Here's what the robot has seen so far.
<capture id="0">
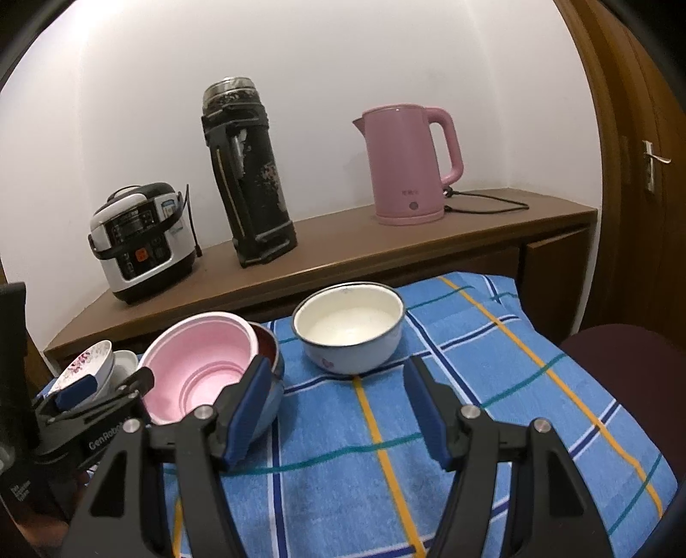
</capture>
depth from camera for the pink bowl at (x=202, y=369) 8.7 inches
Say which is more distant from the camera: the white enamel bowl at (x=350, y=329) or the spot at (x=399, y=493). the white enamel bowl at (x=350, y=329)
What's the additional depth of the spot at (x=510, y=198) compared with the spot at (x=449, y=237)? 8.2 inches
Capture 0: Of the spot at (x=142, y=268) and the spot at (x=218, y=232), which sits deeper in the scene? the spot at (x=218, y=232)
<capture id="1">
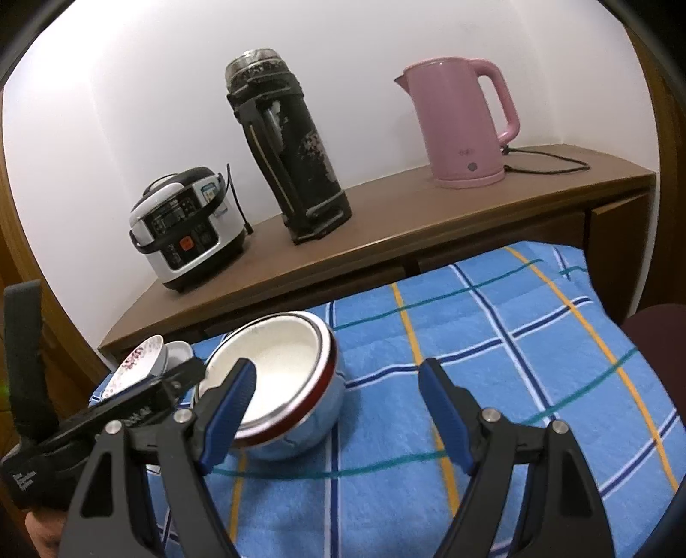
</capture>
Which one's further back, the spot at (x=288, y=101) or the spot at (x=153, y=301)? the spot at (x=153, y=301)
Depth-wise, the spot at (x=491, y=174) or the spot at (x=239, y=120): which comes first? the spot at (x=239, y=120)
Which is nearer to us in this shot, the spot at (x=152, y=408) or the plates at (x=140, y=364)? the spot at (x=152, y=408)
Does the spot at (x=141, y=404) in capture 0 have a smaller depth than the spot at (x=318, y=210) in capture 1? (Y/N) Y
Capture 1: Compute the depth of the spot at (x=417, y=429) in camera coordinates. 6.2 inches
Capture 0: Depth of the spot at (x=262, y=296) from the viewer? 13.9 inches
